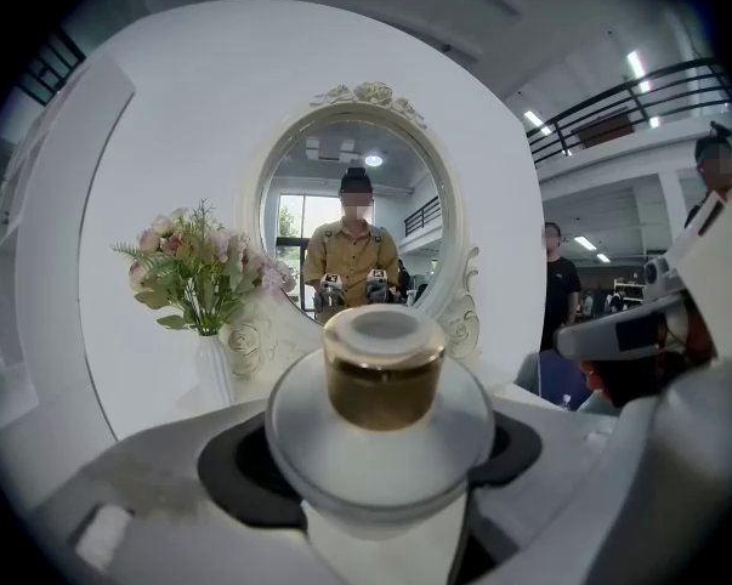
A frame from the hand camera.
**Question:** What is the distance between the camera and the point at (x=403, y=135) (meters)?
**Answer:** 0.402 meters

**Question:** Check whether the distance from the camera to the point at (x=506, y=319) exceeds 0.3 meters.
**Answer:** yes

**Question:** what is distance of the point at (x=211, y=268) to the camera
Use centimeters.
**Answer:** 22.5 centimeters

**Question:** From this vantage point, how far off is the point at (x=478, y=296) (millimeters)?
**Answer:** 457 millimeters

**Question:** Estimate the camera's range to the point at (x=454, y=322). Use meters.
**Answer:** 0.428 meters

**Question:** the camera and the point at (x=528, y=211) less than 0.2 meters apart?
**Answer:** no

